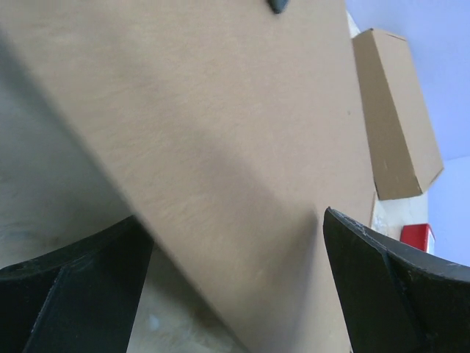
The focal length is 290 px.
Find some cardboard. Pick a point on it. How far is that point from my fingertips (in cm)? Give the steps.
Where the fingertips would meet: pixel (238, 215), depth ≈ 14.9 cm
Cardboard: pixel (405, 154), depth ≈ 43.0 cm
Forward = object depth - fingertip depth = 43.0 - 14.9 = 28.1 cm
Right of the fingertips ≈ 24.9 cm
Down from the fingertips ≈ -5.7 cm
Total distance = √(forward² + right² + down²) = √(28.1² + 24.9² + (-5.7)²) = 38.0 cm
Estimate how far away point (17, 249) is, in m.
0.149
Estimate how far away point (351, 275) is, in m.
0.111
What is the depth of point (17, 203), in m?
0.152
